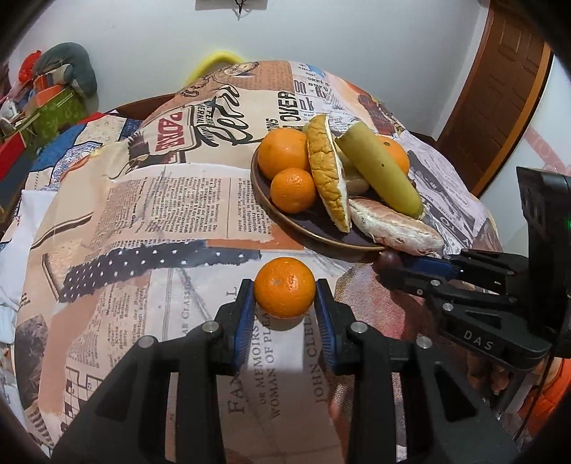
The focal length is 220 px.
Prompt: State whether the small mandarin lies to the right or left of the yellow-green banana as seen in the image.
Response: left

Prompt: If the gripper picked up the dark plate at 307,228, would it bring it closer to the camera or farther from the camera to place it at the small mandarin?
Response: closer

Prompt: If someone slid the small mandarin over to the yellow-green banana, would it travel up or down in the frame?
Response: up

